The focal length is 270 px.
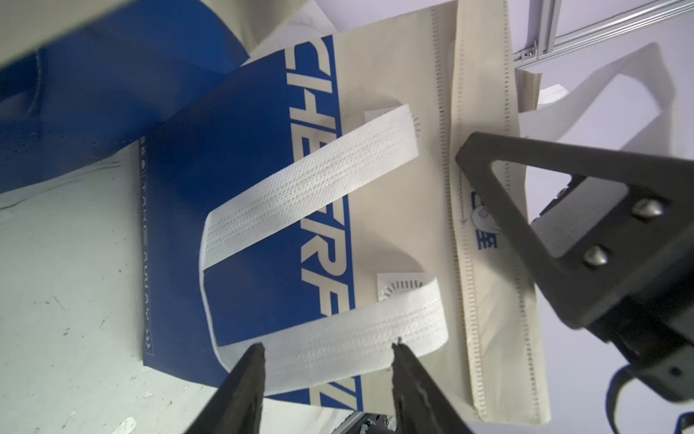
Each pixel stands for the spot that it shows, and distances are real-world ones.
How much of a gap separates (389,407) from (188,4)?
175 millimetres

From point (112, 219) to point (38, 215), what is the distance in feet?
0.133

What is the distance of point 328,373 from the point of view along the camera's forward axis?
0.129 metres

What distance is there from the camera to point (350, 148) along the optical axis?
0.138 metres

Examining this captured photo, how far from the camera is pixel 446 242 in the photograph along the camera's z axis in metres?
0.136

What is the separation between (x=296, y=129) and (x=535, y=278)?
130mm

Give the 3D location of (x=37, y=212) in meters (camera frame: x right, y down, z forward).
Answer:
(-0.208, -0.003, 0.166)

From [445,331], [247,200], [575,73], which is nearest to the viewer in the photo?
[445,331]

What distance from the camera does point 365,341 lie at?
0.415 ft

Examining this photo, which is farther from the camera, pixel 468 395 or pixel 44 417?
pixel 44 417

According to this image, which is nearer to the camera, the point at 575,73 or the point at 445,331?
the point at 445,331

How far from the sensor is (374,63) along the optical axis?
0.140 meters

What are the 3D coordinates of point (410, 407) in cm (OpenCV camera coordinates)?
(1.8, 5.1, 7.9)

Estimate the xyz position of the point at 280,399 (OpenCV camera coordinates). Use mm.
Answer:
(-36, 90, 141)

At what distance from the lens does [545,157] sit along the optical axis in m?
0.112

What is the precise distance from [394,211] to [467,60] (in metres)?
0.077

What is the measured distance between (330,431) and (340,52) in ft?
1.606

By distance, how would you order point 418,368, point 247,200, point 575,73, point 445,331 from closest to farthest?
point 418,368 → point 445,331 → point 247,200 → point 575,73

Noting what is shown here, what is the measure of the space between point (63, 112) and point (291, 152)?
0.117 metres

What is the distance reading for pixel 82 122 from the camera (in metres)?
0.135

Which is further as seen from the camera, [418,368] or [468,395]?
[468,395]

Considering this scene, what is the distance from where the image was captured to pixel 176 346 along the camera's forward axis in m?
0.188

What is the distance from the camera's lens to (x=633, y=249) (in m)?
0.099
